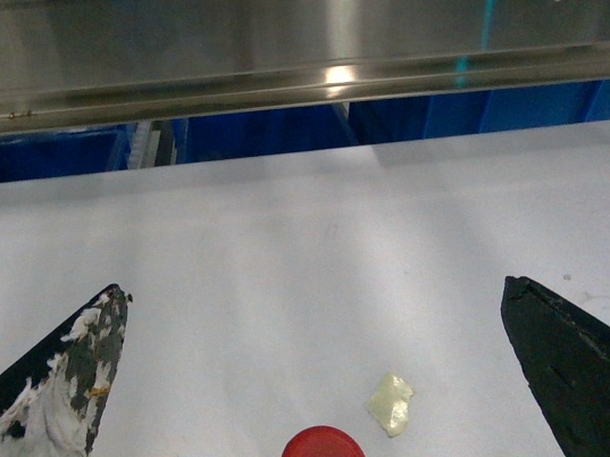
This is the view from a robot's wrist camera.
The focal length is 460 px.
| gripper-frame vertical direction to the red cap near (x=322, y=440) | down |
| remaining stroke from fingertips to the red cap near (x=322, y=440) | 1.6 in |
